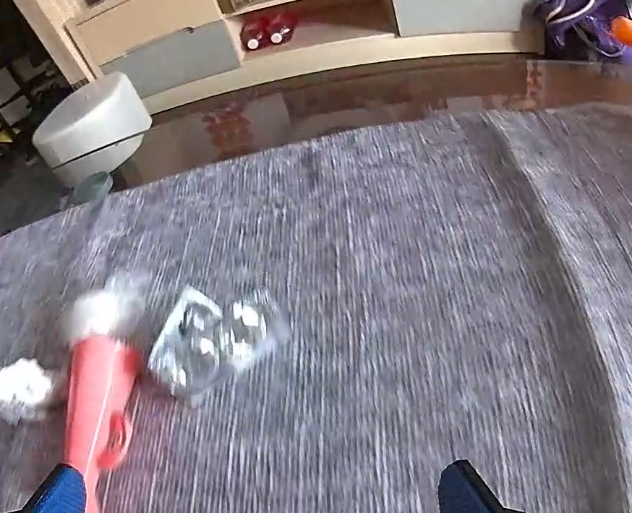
Input: Find out if the spot at 560,165 is farther than 17 cm from the camera
Write 1 for yes and 0 for no.
Output: 1
Input: Along the viewing direction, how far away is the spot at 321,441, in centimeters? Number only.
Output: 17.3
Input: From the camera's point of view, is the spot at 131,320 or the spot at 498,32 farther away?
Output: spot at 498,32
Input: Range to the spot at 352,282, in centimeters? Number only.
Output: 22.8
